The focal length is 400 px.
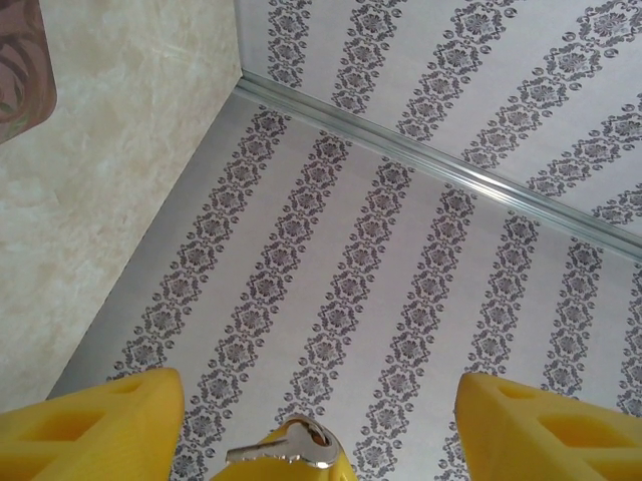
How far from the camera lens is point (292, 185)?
2.448ft

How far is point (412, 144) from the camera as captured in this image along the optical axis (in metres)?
0.77

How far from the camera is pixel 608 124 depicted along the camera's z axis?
1.883 ft

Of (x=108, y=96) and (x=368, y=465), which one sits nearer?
(x=108, y=96)

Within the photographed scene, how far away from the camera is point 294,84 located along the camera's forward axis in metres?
0.76

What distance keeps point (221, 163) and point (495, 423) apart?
72.5 cm

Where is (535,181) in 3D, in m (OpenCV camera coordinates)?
(0.416, -0.117, 0.739)

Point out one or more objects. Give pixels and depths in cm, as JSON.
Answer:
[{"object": "key", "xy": [291, 448], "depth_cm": 10.0}]

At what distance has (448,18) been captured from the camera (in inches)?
20.90

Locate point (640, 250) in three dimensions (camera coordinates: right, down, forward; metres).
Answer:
(0.633, 0.012, 0.758)

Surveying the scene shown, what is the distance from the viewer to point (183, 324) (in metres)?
0.65

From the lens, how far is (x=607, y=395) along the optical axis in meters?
0.69

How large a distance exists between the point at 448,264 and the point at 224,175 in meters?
0.45

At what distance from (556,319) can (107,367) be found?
78.0 cm

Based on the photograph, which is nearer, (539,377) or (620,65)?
(620,65)

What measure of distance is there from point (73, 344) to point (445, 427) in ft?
1.92

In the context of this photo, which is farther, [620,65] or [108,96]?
[620,65]

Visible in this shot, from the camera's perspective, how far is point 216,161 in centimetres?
74.2
